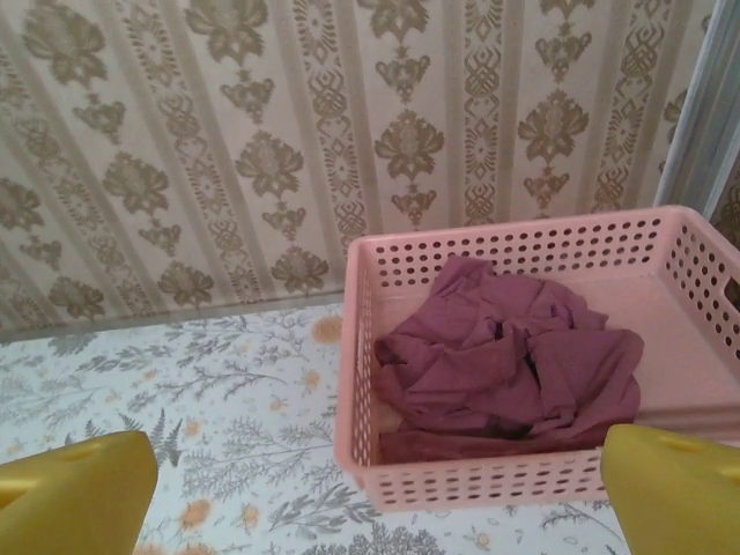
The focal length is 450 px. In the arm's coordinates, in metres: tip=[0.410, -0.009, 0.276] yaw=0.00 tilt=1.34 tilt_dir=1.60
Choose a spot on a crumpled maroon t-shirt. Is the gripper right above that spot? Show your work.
Crumpled maroon t-shirt: pixel (509, 364)
Going straight down, the gripper lands: below the picture
Offset right in the picture ≈ 0.080 m
Offset up in the picture ≈ 0.180 m
Picture right, in the arm's axes = (cos(yaw), sin(yaw)) = (cos(0.00), sin(0.00)) = (1.000, 0.000)
Picture up, in the arm's axes = (-sin(yaw), cos(yaw)) = (0.000, 1.000)
Move = offset right * picture right + offset up * picture up = 0.080 * (1.000, 0.000) + 0.180 * (0.000, 1.000) = (0.080, 0.180) m
Target = tip + move = (0.410, -0.009) + (0.080, 0.180) = (0.490, 0.171) m
Distance to move = sqrt(0.080^2 + 0.180^2) = 0.197 m
Lined up (within 0.02 m)? 0.197 >= 0.02, so no
